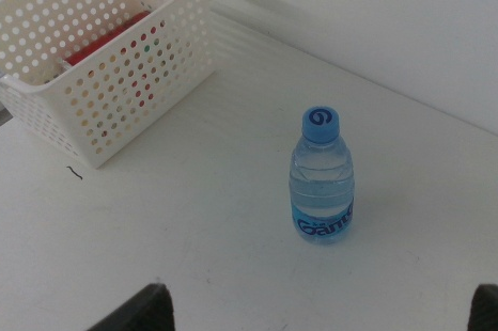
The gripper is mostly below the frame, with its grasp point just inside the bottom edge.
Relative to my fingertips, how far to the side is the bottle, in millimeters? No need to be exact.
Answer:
18 right
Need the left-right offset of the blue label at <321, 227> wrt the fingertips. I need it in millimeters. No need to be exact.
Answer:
21 right
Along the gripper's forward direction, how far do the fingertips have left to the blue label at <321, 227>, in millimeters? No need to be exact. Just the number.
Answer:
347
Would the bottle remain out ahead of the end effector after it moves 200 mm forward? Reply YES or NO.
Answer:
YES
